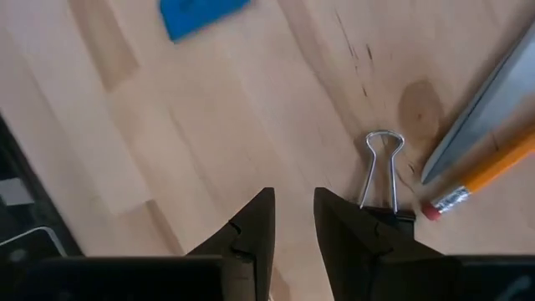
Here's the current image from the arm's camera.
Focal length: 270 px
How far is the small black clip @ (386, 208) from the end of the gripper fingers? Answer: Approximately 43 mm
